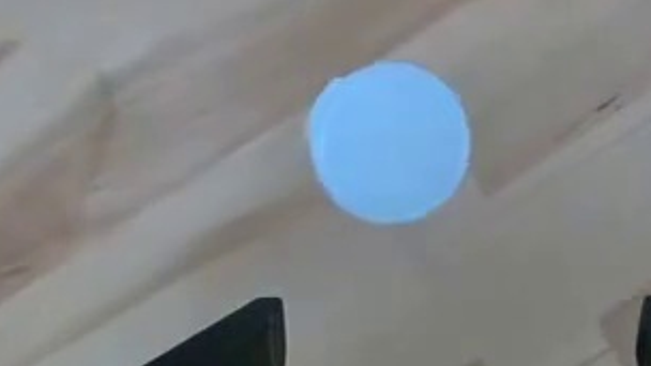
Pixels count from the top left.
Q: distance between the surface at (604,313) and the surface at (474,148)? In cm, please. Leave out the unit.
5.7
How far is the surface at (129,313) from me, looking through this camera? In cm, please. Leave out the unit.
17.9
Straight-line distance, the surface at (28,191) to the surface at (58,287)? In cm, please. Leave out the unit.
2.6
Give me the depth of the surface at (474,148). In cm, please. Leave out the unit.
17.3
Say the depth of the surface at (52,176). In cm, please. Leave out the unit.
17.8
